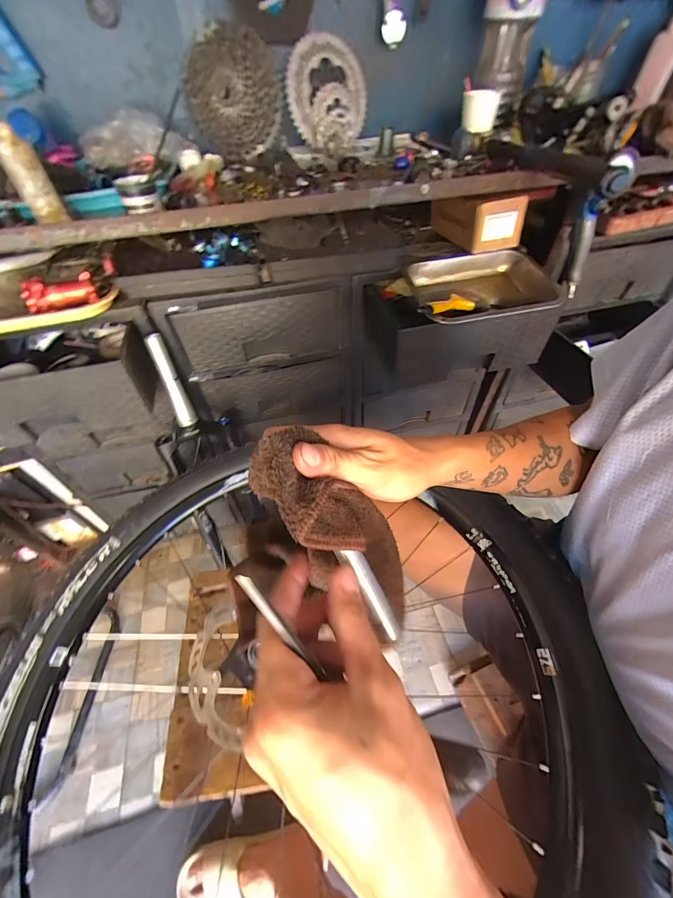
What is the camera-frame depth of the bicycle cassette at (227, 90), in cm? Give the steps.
Opposite edges: (232, 21), (232, 161)
Real size across the line of sight ≈ 25.9 cm
Size in pixels = 161 − 21 = 140 px
Focal length ≈ 350 px
Depth = focal length × real size / size in pixels = 350 × 25.9 / 140 = 64.8 cm
